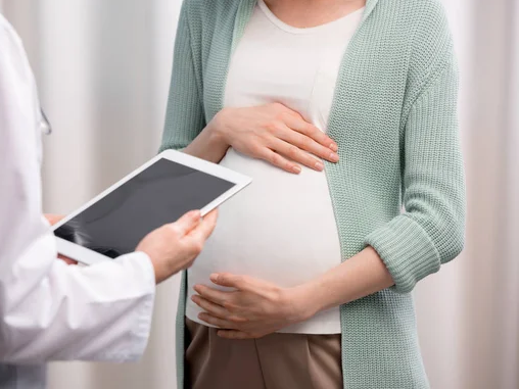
Determine the physical width of the knitted sleeve cuff. A rough figure will do. Write numbers in words. Nine centimetres
farther from camera: the lab coat sleeve near x=7, y=217 or the white tank top? The white tank top
